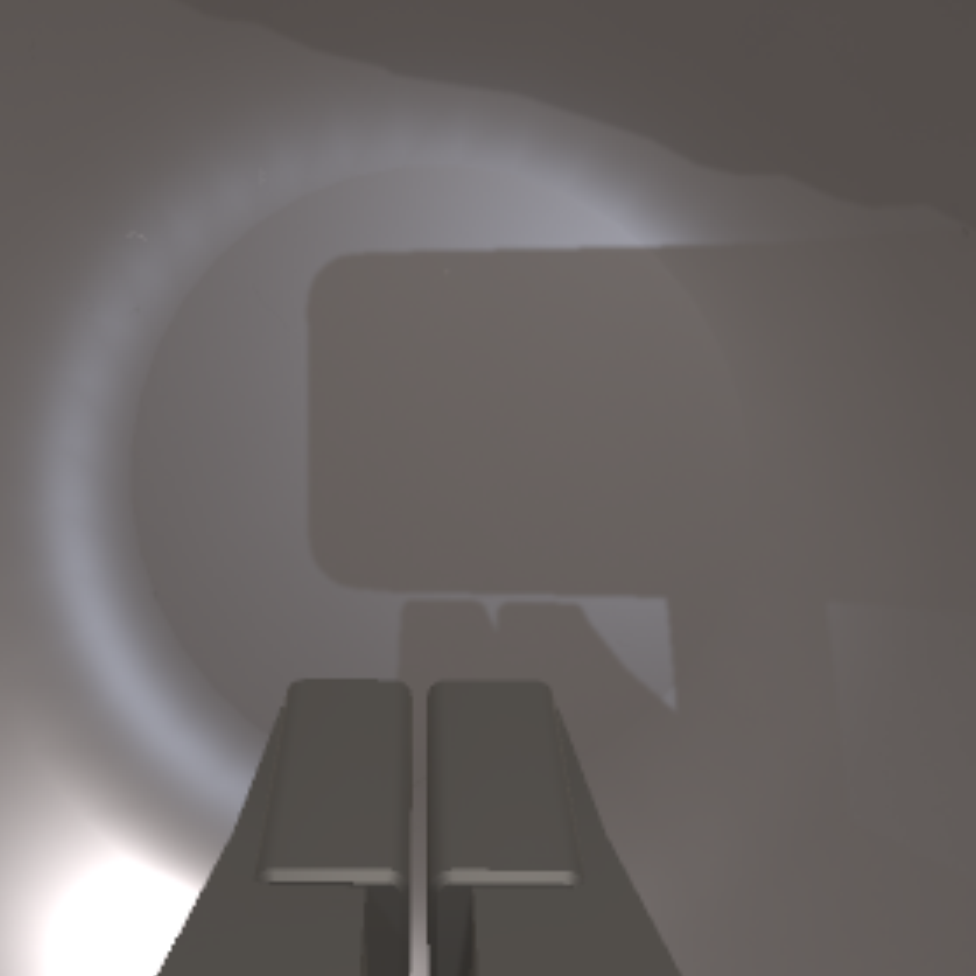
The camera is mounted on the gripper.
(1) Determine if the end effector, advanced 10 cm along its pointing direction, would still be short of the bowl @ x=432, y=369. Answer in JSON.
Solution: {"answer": false}
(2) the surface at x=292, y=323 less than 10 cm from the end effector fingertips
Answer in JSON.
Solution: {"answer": true}
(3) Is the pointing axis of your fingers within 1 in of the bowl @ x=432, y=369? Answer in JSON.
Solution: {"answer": true}
